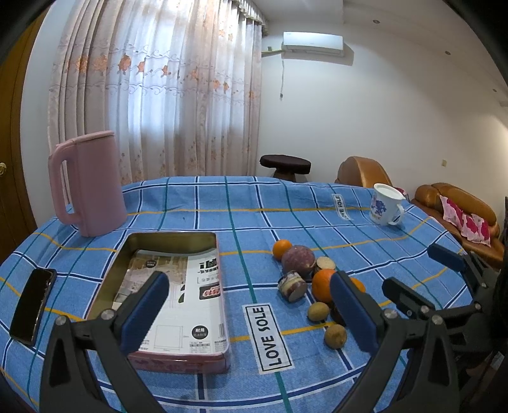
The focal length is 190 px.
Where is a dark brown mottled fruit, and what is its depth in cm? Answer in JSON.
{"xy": [298, 258], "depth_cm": 26.5}
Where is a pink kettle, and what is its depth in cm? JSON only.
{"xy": [90, 155], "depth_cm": 27.2}
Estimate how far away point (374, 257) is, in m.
0.324
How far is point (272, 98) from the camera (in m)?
2.294
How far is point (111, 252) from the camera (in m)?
0.287
